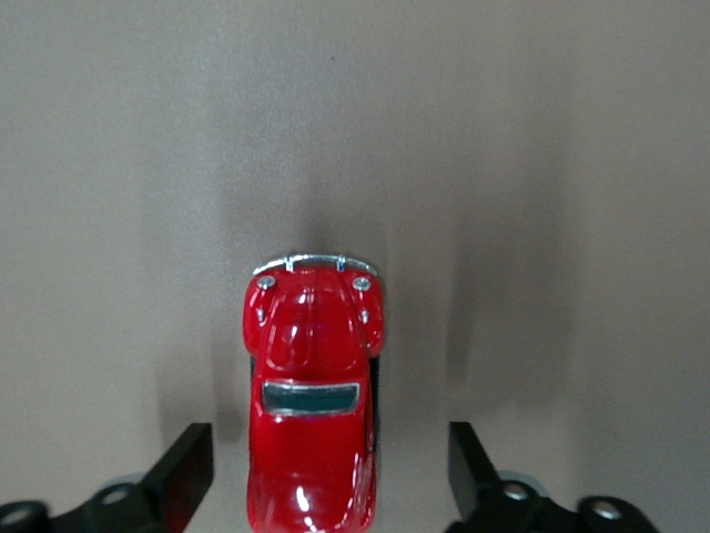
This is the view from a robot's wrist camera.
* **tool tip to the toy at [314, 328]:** 5.8 cm
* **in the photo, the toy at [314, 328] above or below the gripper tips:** above
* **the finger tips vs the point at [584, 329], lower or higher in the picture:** lower
